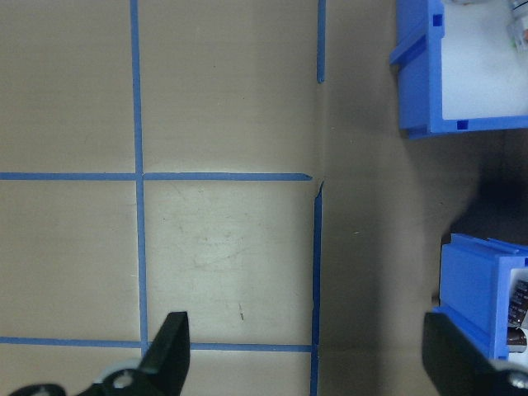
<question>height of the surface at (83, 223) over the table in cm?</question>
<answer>0.0 centimeters</answer>
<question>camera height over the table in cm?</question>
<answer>50.6 centimeters</answer>
